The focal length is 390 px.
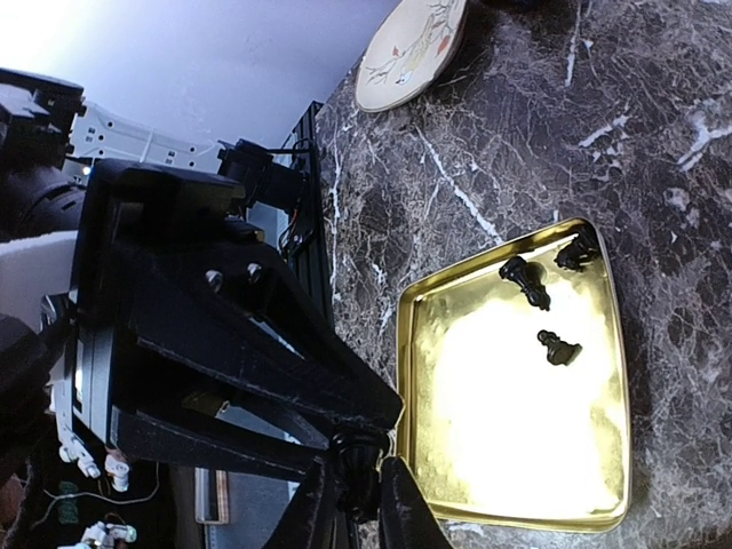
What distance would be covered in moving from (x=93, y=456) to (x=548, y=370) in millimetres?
905

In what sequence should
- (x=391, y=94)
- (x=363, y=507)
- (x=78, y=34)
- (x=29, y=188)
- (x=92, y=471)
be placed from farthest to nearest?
(x=92, y=471), (x=78, y=34), (x=391, y=94), (x=29, y=188), (x=363, y=507)

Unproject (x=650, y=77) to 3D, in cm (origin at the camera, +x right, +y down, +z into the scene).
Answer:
(18.8, -12.6, 17.9)

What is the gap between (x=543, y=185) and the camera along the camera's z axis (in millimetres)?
242

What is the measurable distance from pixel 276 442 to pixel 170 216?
0.239ft

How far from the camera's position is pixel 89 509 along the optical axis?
2.245 ft

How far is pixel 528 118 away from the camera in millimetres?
261

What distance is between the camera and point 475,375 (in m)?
0.252

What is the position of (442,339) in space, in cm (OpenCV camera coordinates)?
(6.4, 4.7, 28.5)

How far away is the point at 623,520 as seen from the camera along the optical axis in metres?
0.141

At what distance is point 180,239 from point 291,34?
58.7 cm

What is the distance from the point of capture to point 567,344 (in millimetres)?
198

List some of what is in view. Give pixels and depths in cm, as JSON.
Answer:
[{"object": "gold tray", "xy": [515, 435], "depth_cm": 21.4}]

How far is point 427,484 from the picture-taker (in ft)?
0.840

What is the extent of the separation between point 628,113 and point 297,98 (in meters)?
0.594

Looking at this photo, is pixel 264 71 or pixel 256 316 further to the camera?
pixel 264 71

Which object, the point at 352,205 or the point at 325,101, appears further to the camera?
the point at 325,101

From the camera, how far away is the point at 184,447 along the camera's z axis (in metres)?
0.096
